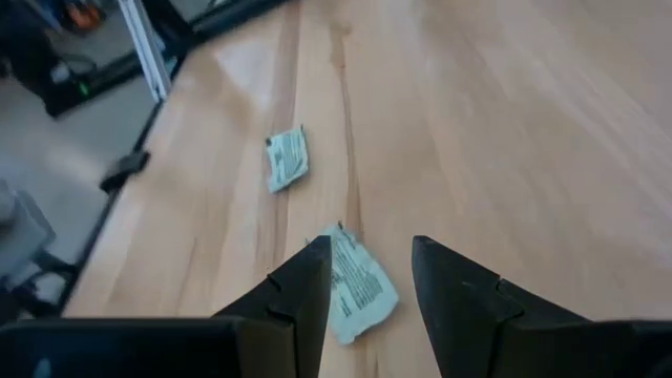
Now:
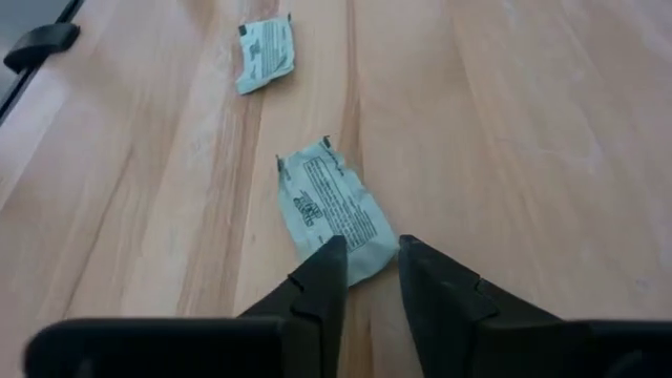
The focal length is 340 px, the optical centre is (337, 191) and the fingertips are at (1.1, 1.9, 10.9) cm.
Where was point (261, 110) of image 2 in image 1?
[288, 204]
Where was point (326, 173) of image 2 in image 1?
[342, 248]
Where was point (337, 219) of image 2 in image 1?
[353, 283]
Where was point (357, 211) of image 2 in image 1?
[367, 275]
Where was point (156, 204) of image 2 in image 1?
[217, 287]
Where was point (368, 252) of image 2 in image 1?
[377, 304]
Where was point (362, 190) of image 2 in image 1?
[369, 259]
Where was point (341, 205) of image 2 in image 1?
[355, 271]
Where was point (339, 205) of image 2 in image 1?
[354, 271]
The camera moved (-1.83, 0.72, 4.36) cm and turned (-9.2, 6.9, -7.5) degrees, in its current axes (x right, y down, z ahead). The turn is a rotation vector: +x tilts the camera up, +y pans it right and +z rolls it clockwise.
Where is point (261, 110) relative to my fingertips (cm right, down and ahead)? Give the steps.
Match in image 1: (288, 204)
Lens distortion: small
With the camera's turn undone = (288, 204) rotated by (9.2, -6.9, 7.5) degrees = (247, 139)
Disparity in y = 139 − 110 = 29 px
Pixels from centre = 139 − 191 = -52 px
Depth = (focal length × move down − pixels from centre × move ahead) / disparity = (340 × 0.72 − (-52) × 4.36) / 29 = (244.8 − (-226.72)) / 29 = 471.52 / 29 = 16.3 cm
Right of the camera = (x − centre x) × depth / focal length = (261 − 337) × 16.3 / 340 = -3.6 cm
Down from the camera = (y − centre y) × depth / focal length = (110 − 191) × 16.3 / 340 = -3.9 cm
Offset = (right, down, depth) − fingertips = (-3.6, -3.9, 16.3) − (1.1, 1.9, 10.9) = (-4.7, -5.8, 5.4) cm
Between the fingers? no
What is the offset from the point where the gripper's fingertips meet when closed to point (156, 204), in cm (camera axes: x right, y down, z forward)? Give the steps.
Match in image 1: (217, 287)
Lens distortion: small
With the camera's turn undone = (217, 287) rotated by (9.2, -6.9, 7.5) degrees = (165, 214)
Disparity in y = 214 − 204 = 10 px
Pixels from centre = 214 − 191 = 23 px
Depth = (focal length × move down − pixels from centre × move ahead) / disparity = (340 × 0.72 − 23 × 4.36) / 10 = (244.8 − 100.28) / 10 = 144.52 / 10 = 14.5 cm
Right of the camera = (x − centre x) × depth / focal length = (156 − 337) × 14.5 / 340 = -7.7 cm
Down from the camera = (y − centre y) × depth / focal length = (204 − 191) × 14.5 / 340 = 0.6 cm
Offset = (right, down, depth) − fingertips = (-7.7, 0.6, 14.5) − (1.1, 1.9, 10.9) = (-8.8, -1.3, 3.6) cm
Between the fingers? no
